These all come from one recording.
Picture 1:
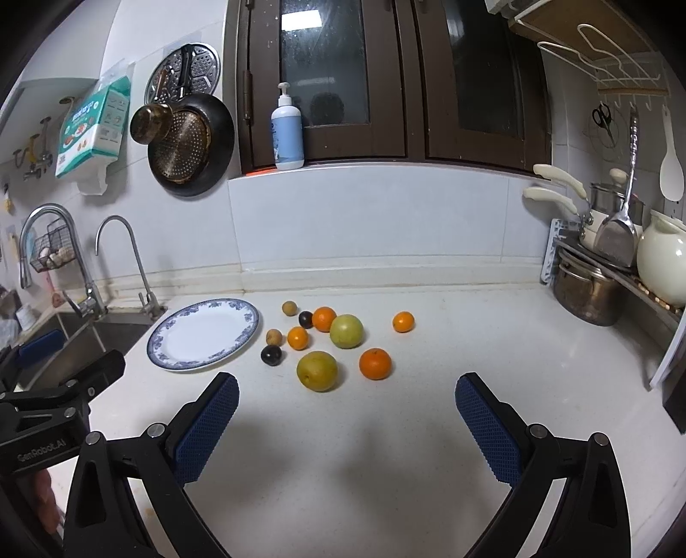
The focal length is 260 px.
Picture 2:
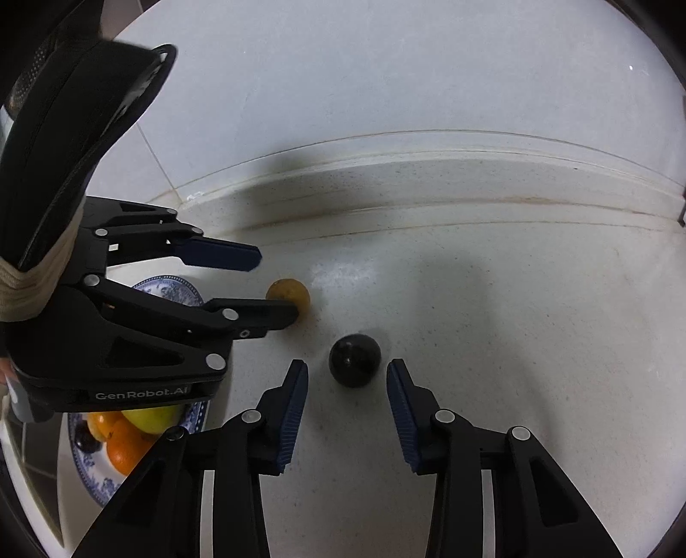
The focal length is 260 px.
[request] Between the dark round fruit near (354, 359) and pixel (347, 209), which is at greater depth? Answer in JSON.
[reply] {"answer": "pixel (347, 209)"}
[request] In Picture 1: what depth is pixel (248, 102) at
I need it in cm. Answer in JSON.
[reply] {"answer_cm": 42.9}
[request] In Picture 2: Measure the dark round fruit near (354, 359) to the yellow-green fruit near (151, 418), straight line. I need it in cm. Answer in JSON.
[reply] {"answer_cm": 12.1}
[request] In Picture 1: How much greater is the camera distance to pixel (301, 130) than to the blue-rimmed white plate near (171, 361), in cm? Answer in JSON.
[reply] {"answer_cm": 10.3}
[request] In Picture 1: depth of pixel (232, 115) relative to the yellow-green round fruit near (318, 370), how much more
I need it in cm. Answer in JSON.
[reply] {"answer_cm": 14.0}
